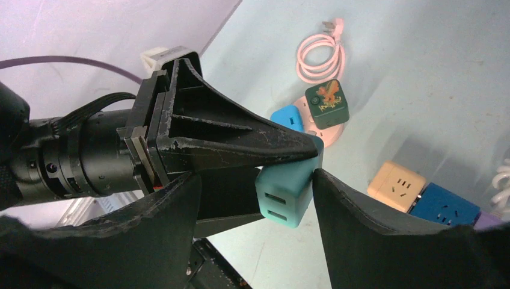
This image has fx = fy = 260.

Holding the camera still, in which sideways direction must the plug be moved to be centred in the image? left
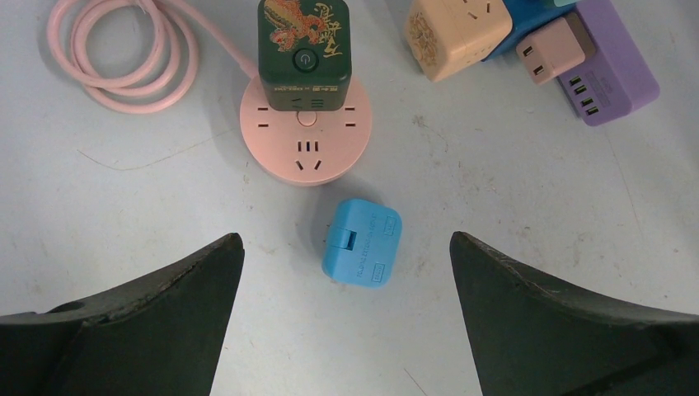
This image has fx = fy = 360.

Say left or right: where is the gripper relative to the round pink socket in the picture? right
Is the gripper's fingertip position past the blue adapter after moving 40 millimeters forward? no
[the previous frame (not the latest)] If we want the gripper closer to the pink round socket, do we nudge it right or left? right
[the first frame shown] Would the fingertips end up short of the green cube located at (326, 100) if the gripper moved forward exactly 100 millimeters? yes
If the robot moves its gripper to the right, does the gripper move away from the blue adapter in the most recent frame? no
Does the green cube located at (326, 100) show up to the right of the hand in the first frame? yes
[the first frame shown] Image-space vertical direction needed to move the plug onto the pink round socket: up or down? up
